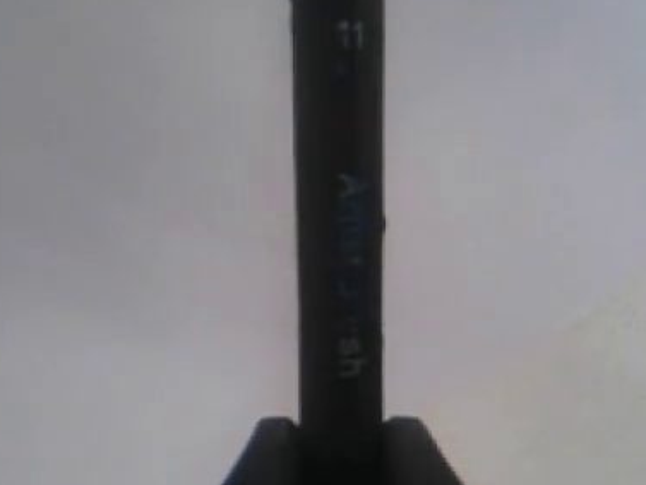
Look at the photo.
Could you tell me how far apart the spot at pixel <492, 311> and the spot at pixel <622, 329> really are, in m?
0.033 meters

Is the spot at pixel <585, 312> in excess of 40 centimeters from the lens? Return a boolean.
False

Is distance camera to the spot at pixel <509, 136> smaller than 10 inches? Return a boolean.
True

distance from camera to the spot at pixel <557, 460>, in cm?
18.5 centimeters

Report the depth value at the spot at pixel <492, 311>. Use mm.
175 millimeters

